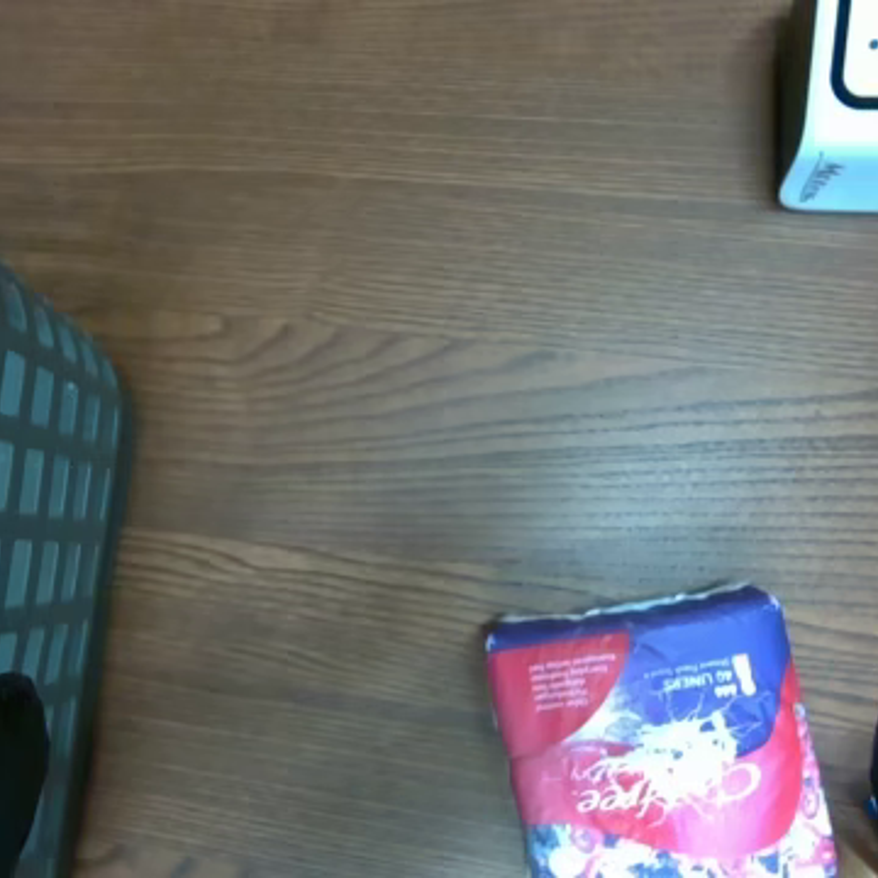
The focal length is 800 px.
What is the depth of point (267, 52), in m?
0.48
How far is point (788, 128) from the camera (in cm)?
41.3
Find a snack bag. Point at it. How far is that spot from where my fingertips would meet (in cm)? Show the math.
Where the fingertips would meet: at (438, 721), depth: about 9.5 cm
Snack bag: at (647, 693), depth: about 34.4 cm
Forward = object depth - fingertip depth = 34.4 - 9.5 = 24.9 cm
Right of the fingertips: about 8.8 cm
Down from the fingertips: about 7.7 cm
Total distance = sqrt(forward^2 + right^2 + down^2) = sqrt(24.9^2 + 8.8^2 + 7.7^2) = 27.5 cm
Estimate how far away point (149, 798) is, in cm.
41.2
